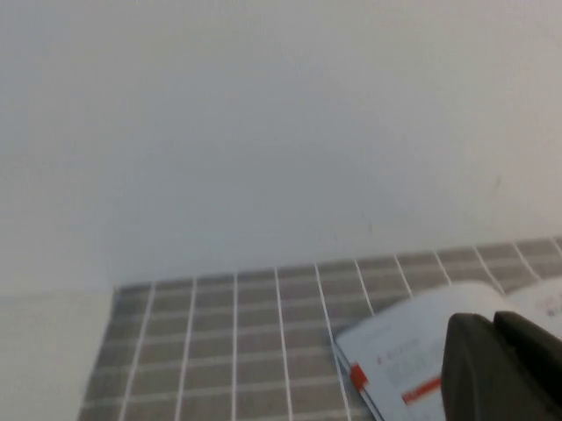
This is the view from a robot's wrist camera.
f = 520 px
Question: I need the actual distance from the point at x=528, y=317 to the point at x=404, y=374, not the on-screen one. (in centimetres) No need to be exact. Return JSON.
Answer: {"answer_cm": 15}

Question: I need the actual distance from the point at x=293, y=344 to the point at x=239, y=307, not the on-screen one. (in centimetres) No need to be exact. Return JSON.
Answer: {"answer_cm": 9}

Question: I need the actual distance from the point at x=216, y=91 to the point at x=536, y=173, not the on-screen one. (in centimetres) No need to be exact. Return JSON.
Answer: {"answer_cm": 38}

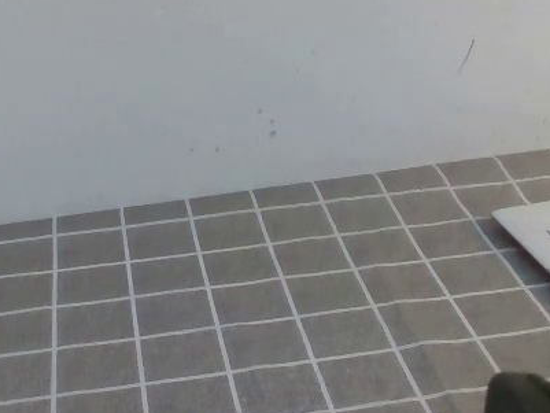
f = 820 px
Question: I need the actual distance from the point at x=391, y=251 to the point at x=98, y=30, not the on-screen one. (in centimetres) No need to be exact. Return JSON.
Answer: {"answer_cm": 25}

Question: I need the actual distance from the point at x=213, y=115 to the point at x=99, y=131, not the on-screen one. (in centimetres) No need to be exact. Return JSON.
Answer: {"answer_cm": 8}

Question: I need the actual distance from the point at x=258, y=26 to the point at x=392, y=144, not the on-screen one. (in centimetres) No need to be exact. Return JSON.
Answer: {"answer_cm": 15}

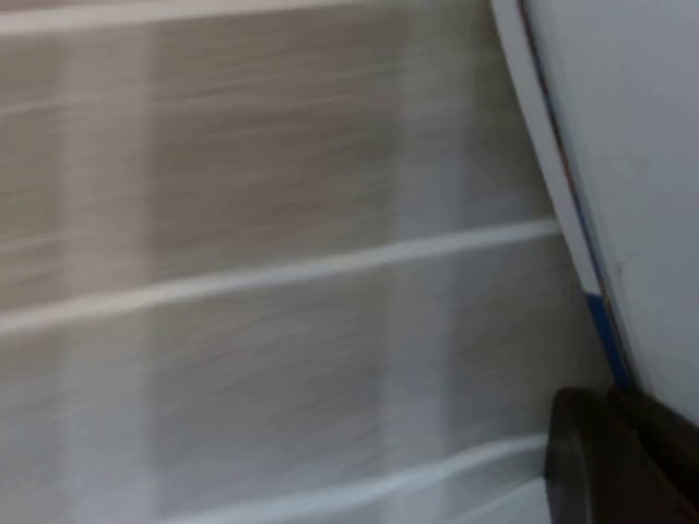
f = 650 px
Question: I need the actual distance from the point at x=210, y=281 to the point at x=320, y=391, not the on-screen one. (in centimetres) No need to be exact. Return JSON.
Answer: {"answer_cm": 3}

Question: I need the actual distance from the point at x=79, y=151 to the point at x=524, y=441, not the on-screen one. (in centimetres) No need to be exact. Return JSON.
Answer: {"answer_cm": 10}

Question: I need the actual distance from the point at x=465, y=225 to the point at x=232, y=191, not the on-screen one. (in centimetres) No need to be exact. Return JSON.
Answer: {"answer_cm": 4}

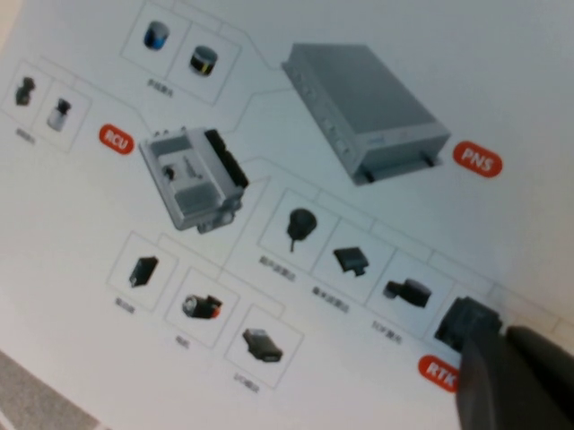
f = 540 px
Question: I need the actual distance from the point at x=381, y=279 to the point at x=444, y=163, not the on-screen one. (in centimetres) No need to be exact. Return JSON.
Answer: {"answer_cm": 3}

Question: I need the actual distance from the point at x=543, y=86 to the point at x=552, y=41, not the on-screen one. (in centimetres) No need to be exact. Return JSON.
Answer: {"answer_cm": 1}

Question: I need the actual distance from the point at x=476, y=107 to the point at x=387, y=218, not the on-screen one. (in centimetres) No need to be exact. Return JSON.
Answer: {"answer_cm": 3}

